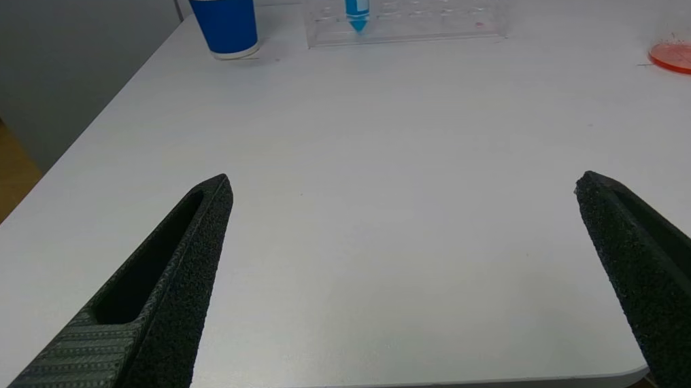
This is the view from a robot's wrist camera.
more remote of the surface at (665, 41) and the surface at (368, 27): The surface at (368, 27).
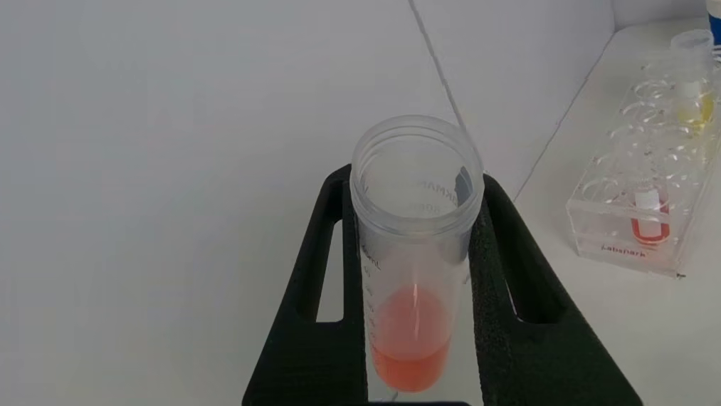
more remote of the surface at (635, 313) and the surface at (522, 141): The surface at (522, 141).
